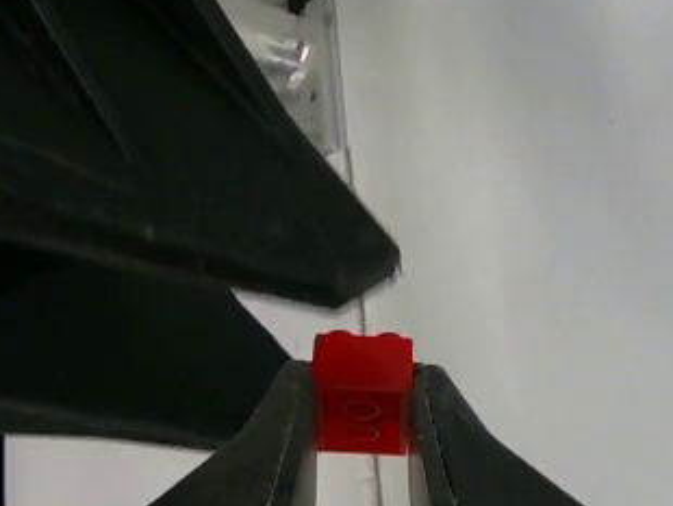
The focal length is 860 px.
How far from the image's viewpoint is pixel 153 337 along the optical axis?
6.65 inches

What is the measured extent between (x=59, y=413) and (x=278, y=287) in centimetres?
6.2

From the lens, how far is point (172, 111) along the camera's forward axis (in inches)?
5.05

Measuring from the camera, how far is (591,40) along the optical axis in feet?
1.237

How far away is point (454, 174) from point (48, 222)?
0.339m

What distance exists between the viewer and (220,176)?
12.3 cm

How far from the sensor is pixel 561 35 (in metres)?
0.391

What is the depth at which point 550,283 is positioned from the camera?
38.3cm

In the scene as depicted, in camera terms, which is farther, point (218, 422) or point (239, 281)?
point (218, 422)

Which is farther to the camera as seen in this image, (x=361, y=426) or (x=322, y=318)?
(x=322, y=318)

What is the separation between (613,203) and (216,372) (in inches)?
9.64

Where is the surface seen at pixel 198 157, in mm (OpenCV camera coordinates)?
(-20, -14, 124)

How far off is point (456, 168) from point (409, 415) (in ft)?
1.044

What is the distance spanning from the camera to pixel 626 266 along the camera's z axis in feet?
1.157

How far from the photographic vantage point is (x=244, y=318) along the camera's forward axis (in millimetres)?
175

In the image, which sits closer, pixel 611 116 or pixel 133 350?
pixel 133 350

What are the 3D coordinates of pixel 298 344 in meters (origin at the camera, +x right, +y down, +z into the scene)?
(-0.022, 0.055, 0.519)

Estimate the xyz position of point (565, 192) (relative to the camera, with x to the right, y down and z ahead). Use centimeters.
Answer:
(10.4, -2.7, 38.2)

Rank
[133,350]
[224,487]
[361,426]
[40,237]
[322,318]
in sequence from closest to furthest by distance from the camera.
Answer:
1. [224,487]
2. [40,237]
3. [361,426]
4. [133,350]
5. [322,318]

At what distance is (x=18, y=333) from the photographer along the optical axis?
165 mm

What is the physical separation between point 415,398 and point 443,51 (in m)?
0.355

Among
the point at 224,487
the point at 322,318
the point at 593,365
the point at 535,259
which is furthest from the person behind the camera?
the point at 322,318
